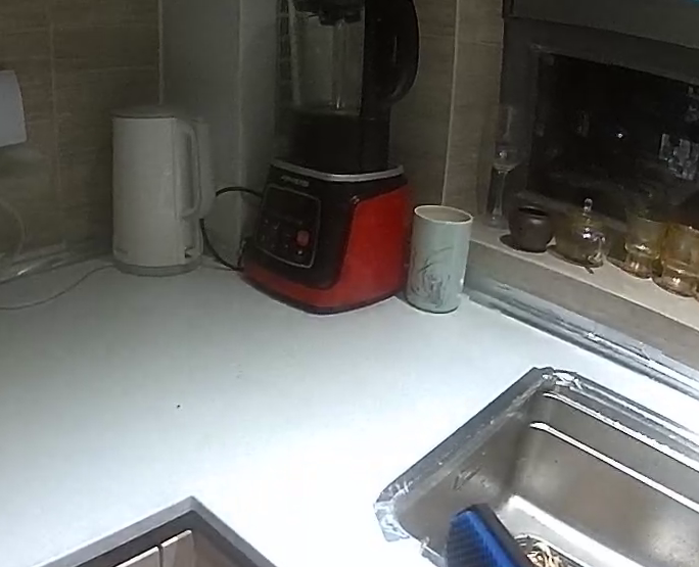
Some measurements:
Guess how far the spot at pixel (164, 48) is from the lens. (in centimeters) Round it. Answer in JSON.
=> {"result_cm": 100}
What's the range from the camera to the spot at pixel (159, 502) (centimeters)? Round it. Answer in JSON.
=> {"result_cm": 49}
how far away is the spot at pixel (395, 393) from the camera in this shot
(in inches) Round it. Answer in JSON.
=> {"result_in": 28}
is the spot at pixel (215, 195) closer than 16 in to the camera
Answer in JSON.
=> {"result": false}
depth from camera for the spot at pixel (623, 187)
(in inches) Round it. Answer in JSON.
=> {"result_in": 38}
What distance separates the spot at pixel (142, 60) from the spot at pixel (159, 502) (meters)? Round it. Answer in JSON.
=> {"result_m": 0.77}
